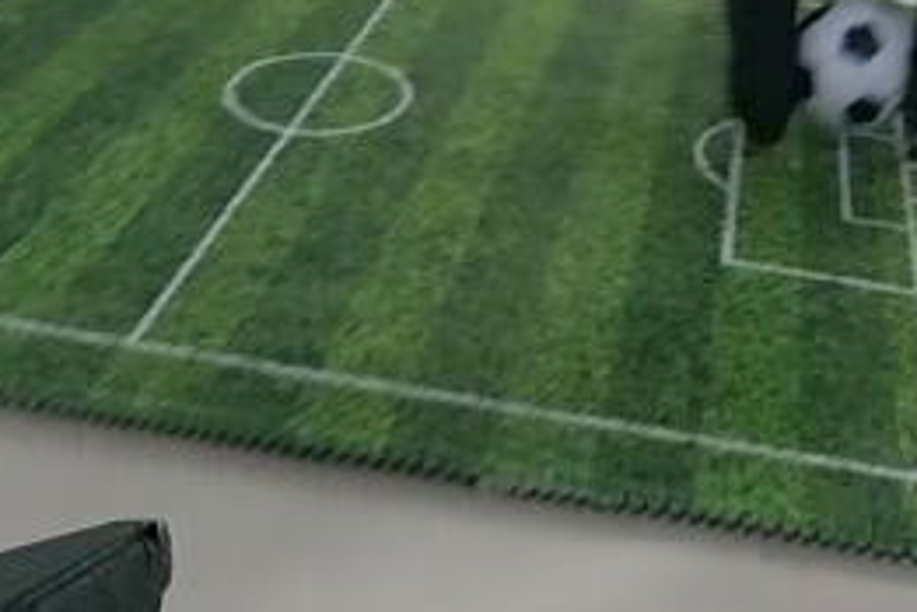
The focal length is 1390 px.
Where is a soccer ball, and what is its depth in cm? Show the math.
Position in the image: (859, 40)
Endpoints: (803, 62), (908, 62)
Size in the image = 908 - 803 = 105 px
Actual size: about 1.8 cm
Depth = focal length * actual size / size in the image = 1390 * 1.8 / 105 = 23.8 cm
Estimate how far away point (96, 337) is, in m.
0.177
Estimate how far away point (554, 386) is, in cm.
17.7
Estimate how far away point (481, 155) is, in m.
0.228
